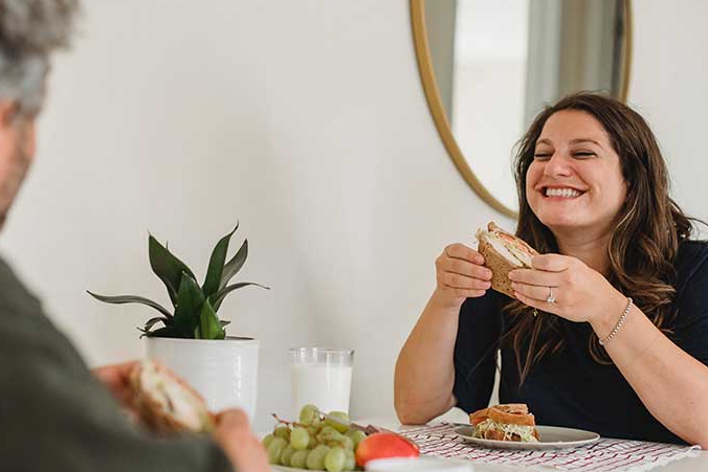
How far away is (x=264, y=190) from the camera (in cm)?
171

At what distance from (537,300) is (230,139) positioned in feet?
1.85

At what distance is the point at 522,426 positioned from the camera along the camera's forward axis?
4.85ft

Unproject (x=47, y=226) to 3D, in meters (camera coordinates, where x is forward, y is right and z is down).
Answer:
(1.36, -0.42, -0.01)

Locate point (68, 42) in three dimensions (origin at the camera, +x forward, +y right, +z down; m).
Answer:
(0.74, -0.21, -0.14)

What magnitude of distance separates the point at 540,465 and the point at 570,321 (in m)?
0.55

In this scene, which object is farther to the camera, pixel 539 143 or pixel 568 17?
pixel 568 17

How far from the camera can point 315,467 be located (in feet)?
3.63

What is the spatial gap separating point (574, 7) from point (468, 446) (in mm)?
1446

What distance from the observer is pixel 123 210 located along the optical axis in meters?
1.47

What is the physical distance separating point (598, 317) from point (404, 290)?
0.52m

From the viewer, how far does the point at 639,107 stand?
278 cm

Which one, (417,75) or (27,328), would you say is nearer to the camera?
(27,328)

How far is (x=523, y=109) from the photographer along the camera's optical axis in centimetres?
236

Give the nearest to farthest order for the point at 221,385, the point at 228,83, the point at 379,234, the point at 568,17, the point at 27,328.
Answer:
the point at 27,328 < the point at 221,385 < the point at 228,83 < the point at 379,234 < the point at 568,17

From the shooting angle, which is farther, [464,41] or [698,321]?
[464,41]

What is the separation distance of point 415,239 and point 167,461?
1.41m

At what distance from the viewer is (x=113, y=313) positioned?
1452mm

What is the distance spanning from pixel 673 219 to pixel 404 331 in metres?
0.58

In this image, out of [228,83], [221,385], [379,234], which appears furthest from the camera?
[379,234]

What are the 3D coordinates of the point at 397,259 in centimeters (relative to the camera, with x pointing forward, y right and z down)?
(199, 9, 5)

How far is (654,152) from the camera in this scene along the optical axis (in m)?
1.89

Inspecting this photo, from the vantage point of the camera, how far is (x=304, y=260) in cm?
179
